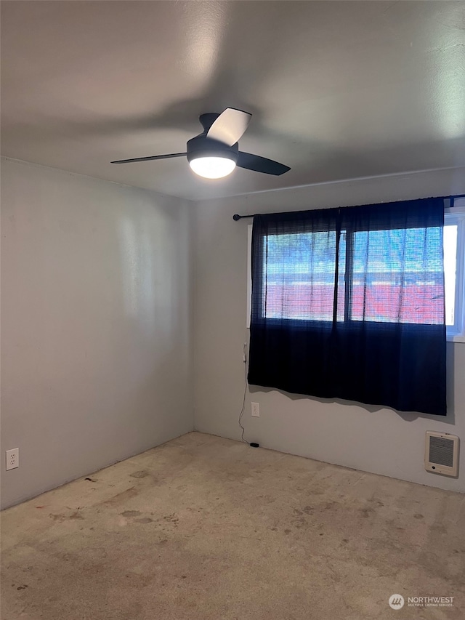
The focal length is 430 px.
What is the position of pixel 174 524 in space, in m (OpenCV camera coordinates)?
(-0.35, 1.30, 2.60)

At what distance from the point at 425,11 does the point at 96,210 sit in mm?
2585

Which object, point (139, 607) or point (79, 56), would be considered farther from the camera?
point (139, 607)

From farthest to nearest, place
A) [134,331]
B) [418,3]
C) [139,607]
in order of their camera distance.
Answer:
[134,331] > [139,607] > [418,3]

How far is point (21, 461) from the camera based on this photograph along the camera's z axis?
2865mm

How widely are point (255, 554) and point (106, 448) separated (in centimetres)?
163

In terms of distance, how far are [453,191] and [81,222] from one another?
270 cm

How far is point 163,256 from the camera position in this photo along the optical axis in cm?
394

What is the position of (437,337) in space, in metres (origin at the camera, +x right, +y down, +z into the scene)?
(1.44, 0.19, 3.01)

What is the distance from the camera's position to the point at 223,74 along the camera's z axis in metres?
1.66

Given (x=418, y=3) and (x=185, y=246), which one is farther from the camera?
(x=185, y=246)

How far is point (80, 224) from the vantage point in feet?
10.5

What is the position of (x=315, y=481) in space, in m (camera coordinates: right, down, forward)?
(0.62, 1.29, 3.21)

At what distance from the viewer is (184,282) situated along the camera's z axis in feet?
13.8

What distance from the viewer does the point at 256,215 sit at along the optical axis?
380cm

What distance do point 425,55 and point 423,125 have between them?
703 millimetres

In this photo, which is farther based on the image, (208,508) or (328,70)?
(208,508)

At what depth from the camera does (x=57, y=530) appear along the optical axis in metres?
2.52

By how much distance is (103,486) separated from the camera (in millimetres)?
3098

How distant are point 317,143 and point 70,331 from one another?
214 cm

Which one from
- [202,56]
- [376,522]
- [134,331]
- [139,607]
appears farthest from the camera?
[134,331]

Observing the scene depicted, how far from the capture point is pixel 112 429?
3.50 metres

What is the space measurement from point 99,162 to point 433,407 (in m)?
2.87
